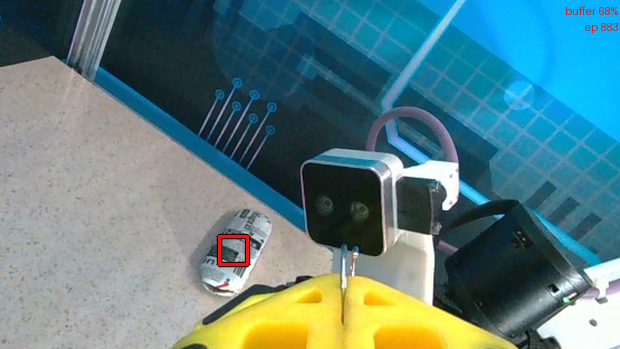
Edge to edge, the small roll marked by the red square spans 6 centimeters.
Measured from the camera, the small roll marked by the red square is 57 centimeters away.
